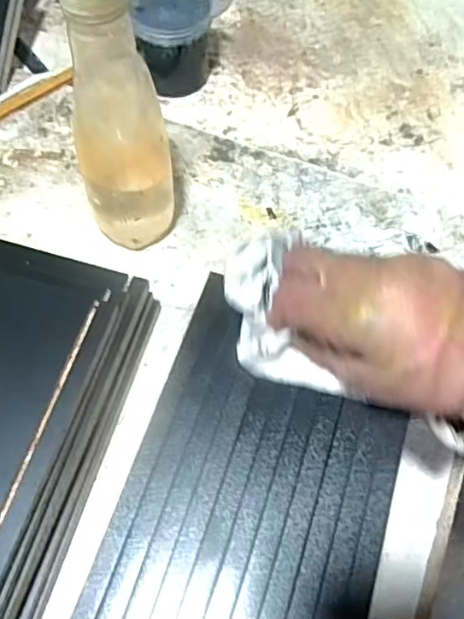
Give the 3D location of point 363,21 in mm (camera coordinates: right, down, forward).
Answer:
(156, -342, 719)

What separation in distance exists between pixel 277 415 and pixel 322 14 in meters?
0.59

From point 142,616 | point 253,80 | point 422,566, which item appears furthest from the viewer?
point 253,80

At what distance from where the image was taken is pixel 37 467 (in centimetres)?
35.5

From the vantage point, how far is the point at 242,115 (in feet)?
2.07

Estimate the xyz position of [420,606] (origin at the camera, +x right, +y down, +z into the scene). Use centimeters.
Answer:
(12.9, 20.3, 39.0)

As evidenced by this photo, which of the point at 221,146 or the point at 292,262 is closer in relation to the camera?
the point at 292,262

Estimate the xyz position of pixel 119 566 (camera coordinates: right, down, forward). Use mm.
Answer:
(-54, 124, 272)

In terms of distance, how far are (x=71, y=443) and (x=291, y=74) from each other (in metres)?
0.49

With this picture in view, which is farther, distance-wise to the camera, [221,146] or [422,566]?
[221,146]

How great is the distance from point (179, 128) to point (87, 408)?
1.070 feet

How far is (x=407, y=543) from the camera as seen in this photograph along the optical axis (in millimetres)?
411

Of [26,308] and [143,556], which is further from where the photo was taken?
[26,308]

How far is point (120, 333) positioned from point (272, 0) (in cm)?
51.9

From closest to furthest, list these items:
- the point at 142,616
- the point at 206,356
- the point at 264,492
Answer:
1. the point at 142,616
2. the point at 264,492
3. the point at 206,356

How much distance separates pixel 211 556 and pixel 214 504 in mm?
25

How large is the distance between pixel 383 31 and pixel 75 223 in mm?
444

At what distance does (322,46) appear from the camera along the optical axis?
694 millimetres

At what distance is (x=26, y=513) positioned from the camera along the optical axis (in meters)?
0.34

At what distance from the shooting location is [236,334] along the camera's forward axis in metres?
0.33

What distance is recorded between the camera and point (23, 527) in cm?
34.3

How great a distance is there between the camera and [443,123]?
2.107ft

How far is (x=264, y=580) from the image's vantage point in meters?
0.27
